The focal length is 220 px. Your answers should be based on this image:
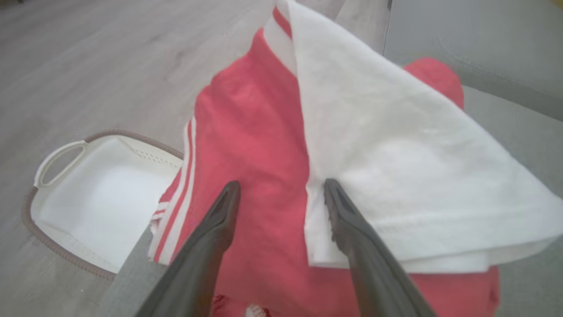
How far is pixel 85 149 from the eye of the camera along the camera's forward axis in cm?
42.1

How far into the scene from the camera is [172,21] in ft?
3.07

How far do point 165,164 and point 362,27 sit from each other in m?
1.16

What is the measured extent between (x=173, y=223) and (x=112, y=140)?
1.447 feet

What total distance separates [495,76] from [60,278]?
0.91 m

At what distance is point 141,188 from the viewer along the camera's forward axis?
41.6cm

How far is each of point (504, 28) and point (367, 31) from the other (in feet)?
2.51

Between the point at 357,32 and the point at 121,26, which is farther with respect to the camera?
the point at 357,32

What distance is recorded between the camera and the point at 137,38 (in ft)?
2.78

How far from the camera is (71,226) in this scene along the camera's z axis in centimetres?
36.4

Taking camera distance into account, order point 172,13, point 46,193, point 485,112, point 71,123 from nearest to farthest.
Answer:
point 485,112 → point 46,193 → point 71,123 → point 172,13

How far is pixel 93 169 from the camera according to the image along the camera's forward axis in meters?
0.42

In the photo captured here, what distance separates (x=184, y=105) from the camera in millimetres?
701

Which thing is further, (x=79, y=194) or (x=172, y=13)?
(x=172, y=13)

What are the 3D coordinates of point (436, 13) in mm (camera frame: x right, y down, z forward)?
(361, -362, 480)

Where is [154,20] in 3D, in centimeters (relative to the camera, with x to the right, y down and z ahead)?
(-56.5, -65.9, 92.6)

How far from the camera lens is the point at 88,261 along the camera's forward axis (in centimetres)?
32.1
